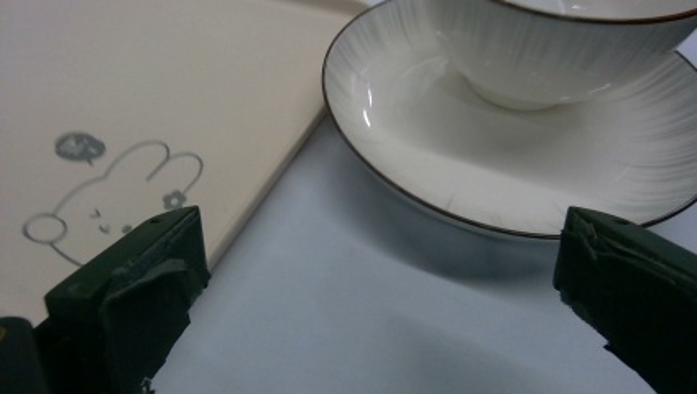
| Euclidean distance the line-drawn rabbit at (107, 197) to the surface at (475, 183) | 7 inches. |
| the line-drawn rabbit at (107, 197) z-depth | 7 inches. |
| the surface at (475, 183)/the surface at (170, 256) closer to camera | The surface at (170, 256). |
